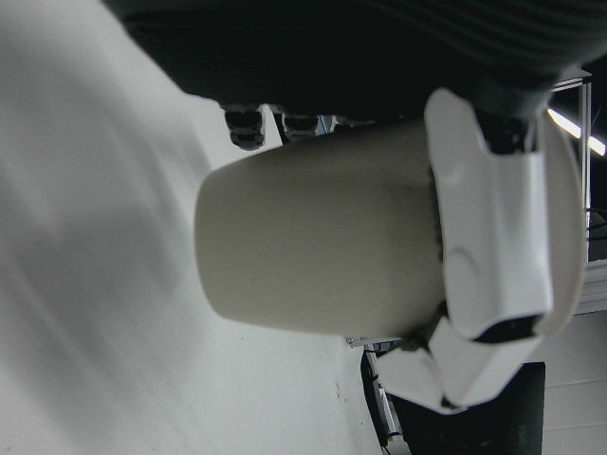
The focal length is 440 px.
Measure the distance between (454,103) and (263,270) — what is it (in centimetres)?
6.4

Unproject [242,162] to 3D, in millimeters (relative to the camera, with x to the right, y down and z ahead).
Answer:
(-19, -19, 131)

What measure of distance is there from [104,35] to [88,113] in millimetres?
52

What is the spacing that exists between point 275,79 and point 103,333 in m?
0.131

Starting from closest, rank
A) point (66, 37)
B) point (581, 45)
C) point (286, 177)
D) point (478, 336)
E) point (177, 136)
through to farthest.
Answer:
1. point (581, 45)
2. point (478, 336)
3. point (286, 177)
4. point (66, 37)
5. point (177, 136)

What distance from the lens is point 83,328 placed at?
16.3cm

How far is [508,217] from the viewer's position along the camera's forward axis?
2.96 inches

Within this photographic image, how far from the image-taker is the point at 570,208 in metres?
0.093

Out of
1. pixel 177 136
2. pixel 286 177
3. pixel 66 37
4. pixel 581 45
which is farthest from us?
pixel 177 136

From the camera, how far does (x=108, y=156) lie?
0.198 meters

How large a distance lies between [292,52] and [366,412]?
74.7cm

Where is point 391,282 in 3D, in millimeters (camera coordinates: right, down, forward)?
(20, 13, 103)

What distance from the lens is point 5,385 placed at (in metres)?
0.128

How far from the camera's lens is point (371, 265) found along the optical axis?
10.4cm

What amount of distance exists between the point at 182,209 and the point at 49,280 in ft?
0.352

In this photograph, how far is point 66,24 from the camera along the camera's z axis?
0.188 metres

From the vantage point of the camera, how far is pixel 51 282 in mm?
153

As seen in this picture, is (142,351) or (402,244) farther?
(142,351)

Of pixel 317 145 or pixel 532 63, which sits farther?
pixel 317 145

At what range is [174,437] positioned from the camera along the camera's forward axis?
0.202m

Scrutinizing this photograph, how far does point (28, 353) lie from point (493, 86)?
0.491 feet

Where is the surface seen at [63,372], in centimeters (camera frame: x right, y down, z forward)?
(-8.3, 5.0, 14.9)
